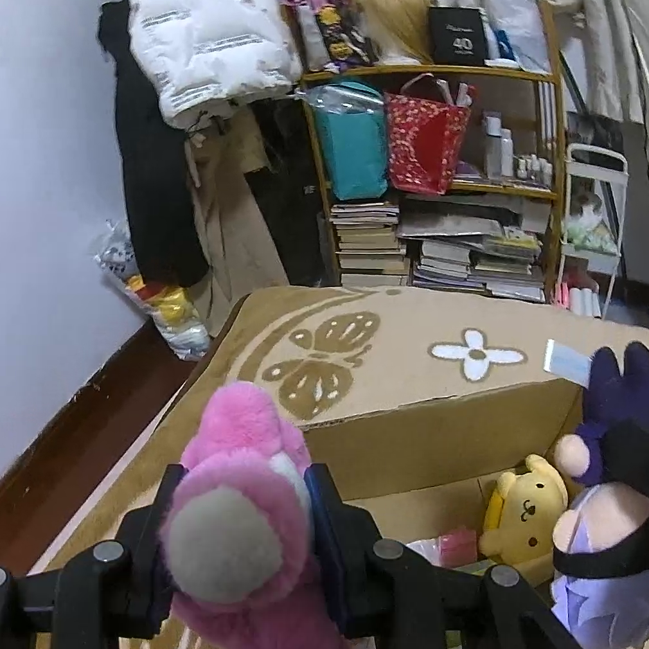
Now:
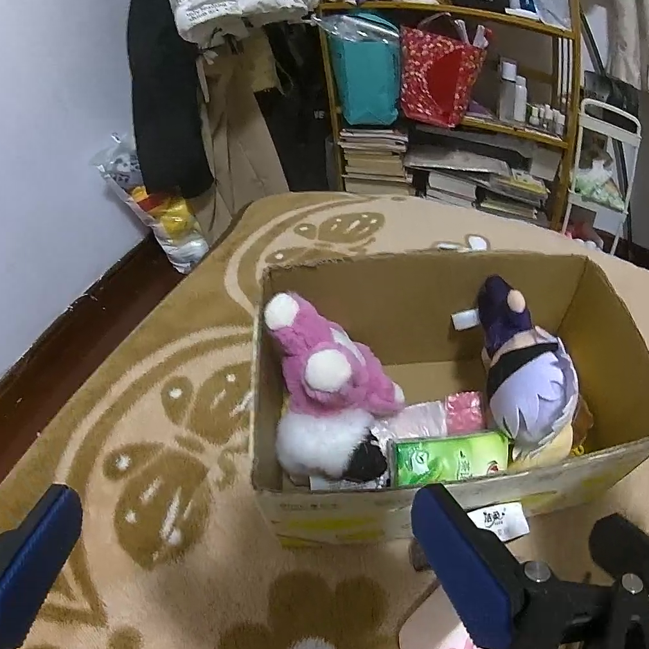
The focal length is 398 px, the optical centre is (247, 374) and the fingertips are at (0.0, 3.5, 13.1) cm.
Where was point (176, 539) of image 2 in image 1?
out of view
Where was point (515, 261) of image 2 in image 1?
[511, 395]
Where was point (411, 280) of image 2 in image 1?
[404, 433]
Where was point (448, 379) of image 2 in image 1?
[444, 506]
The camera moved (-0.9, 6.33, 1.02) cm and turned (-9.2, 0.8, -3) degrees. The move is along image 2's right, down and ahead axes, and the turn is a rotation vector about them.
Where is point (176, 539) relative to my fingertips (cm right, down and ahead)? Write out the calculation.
Match in image 1: out of view, so can't triangulate
Depth ≈ 25.8 cm
Right of the camera ≈ -5.0 cm
Down from the camera ≈ 11.6 cm
From the fingertips = (right, down, depth) - fingertips = (-5.0, 11.6, 25.8) - (0.0, 3.5, 13.1) = (-5.0, 8.1, 12.7) cm
Between the fingers? no
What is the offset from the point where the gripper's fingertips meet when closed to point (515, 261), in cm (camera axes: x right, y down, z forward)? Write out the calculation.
Match in image 1: (511, 395)
Lens distortion: too large to triangulate
Depth ≈ 21.2 cm
Right of the camera ≈ 17.8 cm
Down from the camera ≈ -7.5 cm
From the fingertips = (right, down, depth) - fingertips = (17.8, -7.5, 21.2) - (0.0, 3.5, 13.1) = (17.8, -11.0, 8.1) cm
Between the fingers? no
